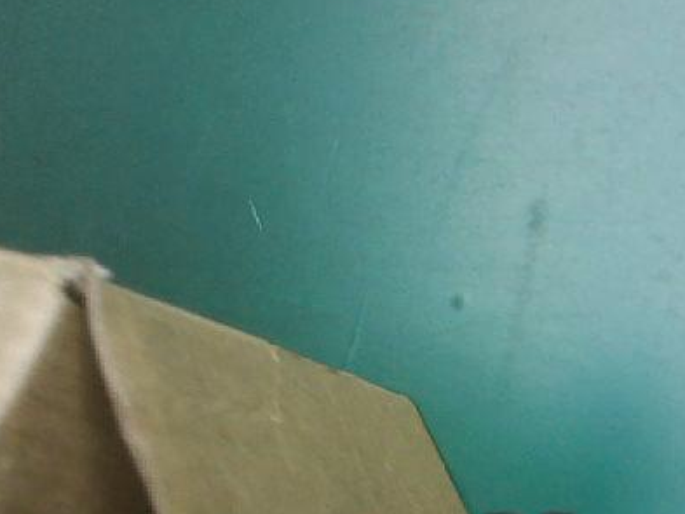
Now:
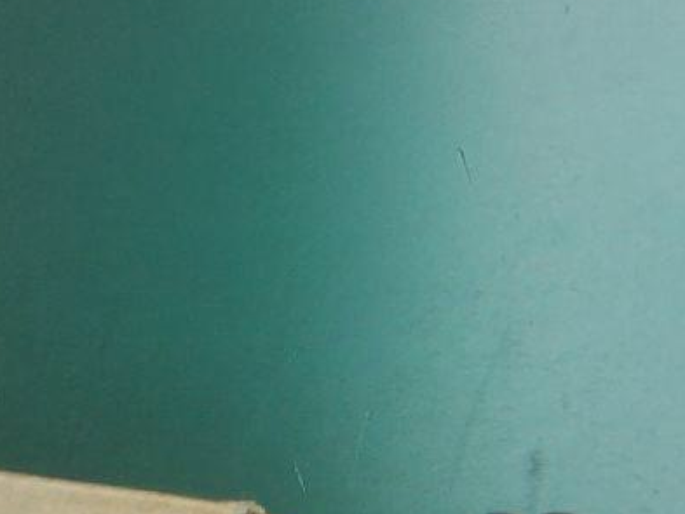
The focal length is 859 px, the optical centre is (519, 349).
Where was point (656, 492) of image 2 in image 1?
[678, 258]
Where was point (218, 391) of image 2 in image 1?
[157, 103]
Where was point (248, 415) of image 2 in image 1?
[194, 136]
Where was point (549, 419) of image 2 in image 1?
[557, 162]
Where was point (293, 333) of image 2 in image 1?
[245, 34]
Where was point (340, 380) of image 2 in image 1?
[304, 98]
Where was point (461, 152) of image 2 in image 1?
out of view
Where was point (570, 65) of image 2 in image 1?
out of view
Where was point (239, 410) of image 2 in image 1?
[183, 129]
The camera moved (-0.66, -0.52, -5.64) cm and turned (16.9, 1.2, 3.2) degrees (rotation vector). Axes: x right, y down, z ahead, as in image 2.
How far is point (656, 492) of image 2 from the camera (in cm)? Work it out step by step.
In image 1: (678, 258)
Lens distortion: small
Without the rotation = (678, 258) rotated by (-16.9, -1.2, -3.2) degrees = (663, 505)
Parallax in y = 505 − 492 = 13 px
Pixels from centre = 505 − 349 = 156 px
Depth = (focal length × move down − pixels from centre × move ahead) ÷ parallax = (859 × (-0.52) − 156 × (-5.64)) ÷ 13 = (-446.68 − (-879.84)) ÷ 13 = 433.16 ÷ 13 = 33.3 cm
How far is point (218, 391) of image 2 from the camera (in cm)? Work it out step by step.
In image 1: (157, 103)
Lens distortion: small
Without the rotation = (157, 103) rotated by (-16.9, -1.2, -3.2) degrees = (143, 382)
Parallax in x = 143 − 218 = -75 px
Pixels from centre = 143 − 519 = -376 px
Depth = (focal length × move right − pixels from centre × move ahead) ÷ parallax = (859 × (-0.66) − (-376) × (-5.64)) ÷ (-75) = (-566.94 − 2120.64) ÷ (-75) = -2687.58 ÷ (-75) = 35.8 cm
